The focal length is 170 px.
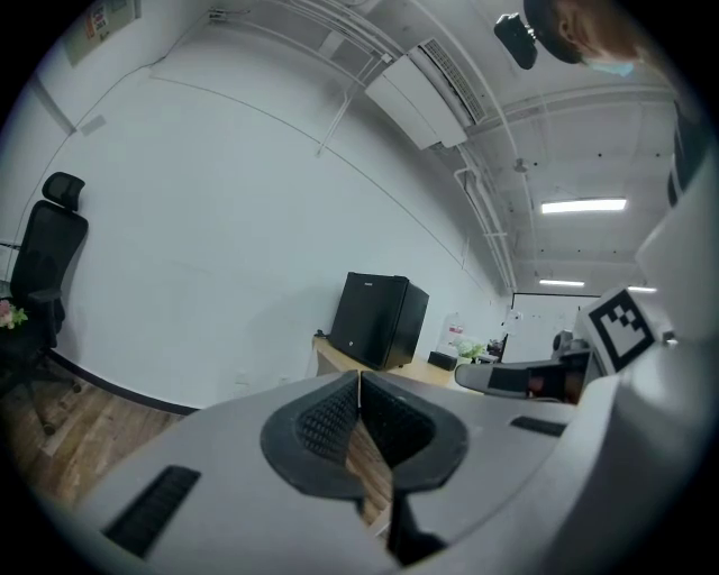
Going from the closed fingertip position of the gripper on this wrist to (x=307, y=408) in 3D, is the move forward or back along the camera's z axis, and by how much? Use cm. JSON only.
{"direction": "back", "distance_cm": 4.6}

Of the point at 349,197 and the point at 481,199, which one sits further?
the point at 481,199

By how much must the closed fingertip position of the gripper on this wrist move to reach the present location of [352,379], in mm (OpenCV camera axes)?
(-12, 6, -10)

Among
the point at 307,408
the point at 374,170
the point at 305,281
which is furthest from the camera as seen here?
the point at 374,170

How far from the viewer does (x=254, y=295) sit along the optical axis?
93.8cm

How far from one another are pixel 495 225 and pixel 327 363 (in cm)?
302.9

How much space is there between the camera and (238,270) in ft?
2.870

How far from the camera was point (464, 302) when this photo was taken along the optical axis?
2815 millimetres

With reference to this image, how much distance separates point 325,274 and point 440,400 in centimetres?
118.5

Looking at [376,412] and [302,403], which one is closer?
[302,403]

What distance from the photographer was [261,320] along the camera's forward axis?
0.966 meters

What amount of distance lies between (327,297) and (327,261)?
0.865 ft

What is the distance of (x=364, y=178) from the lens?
4.466ft

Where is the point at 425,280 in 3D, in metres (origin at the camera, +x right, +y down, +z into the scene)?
(0.800, -0.080, 1.961)

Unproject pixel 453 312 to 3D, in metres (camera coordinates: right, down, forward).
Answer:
(1.529, 0.422, 2.522)

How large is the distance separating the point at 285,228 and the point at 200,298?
0.669 m

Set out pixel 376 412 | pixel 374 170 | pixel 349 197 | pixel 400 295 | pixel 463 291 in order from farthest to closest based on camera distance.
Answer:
pixel 463 291 > pixel 374 170 > pixel 349 197 > pixel 400 295 > pixel 376 412

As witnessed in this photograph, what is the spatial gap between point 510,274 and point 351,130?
15.039 feet

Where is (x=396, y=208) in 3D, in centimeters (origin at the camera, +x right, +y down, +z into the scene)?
(37.9, -80.0, 161.3)

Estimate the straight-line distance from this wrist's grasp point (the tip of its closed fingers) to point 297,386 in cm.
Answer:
5.0

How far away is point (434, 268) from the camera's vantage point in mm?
2084

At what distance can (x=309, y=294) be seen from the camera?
114.9 cm

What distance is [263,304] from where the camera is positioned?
971 millimetres

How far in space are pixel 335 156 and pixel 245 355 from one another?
161.3 centimetres

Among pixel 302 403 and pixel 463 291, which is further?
pixel 463 291

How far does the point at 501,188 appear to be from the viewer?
2288mm

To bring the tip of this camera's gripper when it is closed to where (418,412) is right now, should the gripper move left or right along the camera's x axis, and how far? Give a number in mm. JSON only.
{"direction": "right", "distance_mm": 18}
